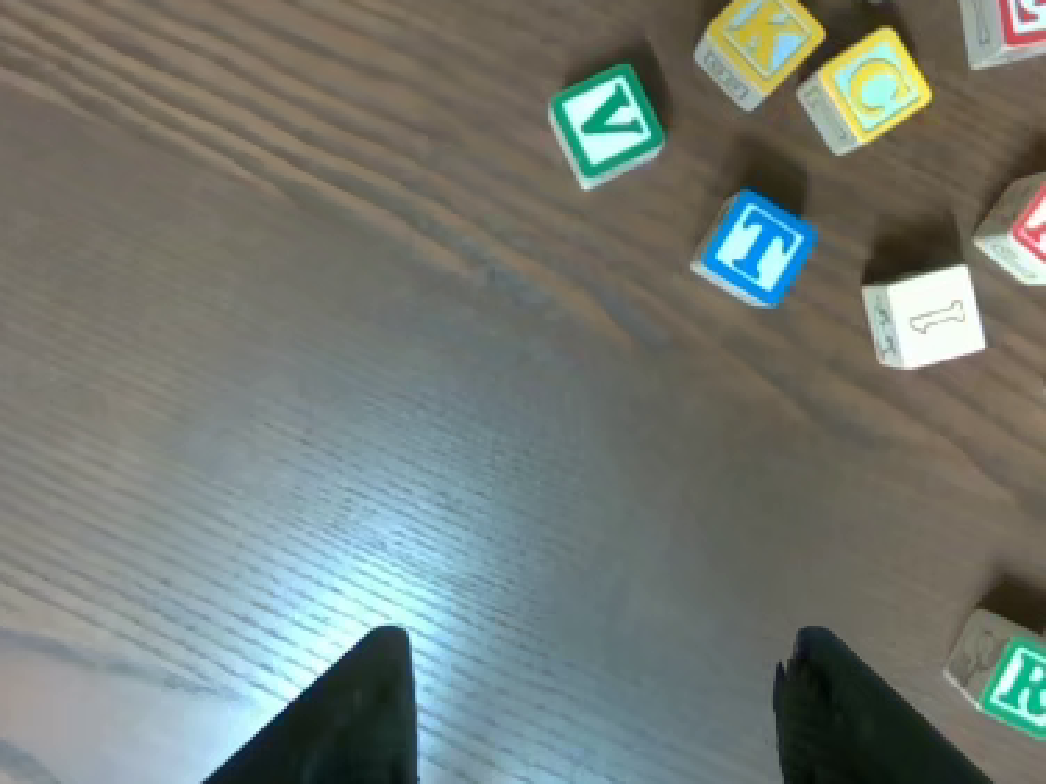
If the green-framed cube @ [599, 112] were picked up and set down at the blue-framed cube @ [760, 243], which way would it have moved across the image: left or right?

right

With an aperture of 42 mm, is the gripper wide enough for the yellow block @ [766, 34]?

Yes.

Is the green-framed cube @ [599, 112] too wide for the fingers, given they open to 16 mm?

Yes.

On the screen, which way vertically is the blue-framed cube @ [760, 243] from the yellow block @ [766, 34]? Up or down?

down

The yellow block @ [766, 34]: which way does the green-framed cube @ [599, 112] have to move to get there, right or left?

right

